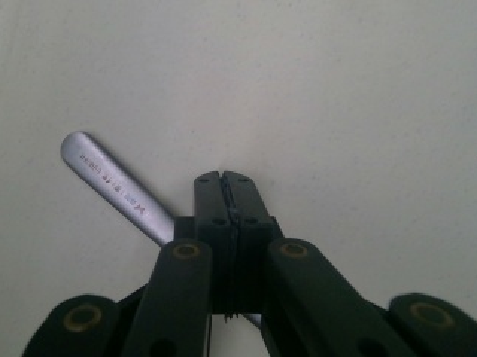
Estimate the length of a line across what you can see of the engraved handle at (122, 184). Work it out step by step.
Actual span ≈ 1.2 cm
Edge pixels: (108, 199), (132, 175)
Apparent span = √((132 - 108)² + (199 - 175)²) = 34 px
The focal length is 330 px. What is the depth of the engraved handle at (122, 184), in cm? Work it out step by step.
Distance = focal length × actual span / apparent span = 330 × 1.2 / 34 = 11.6 cm
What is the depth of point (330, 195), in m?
0.109
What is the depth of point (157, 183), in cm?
11.5
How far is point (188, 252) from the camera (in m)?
0.070
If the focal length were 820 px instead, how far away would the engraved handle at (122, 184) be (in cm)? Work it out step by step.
Distance = focal length × actual span / apparent span = 820 × 1.2 / 34 = 28.9 cm
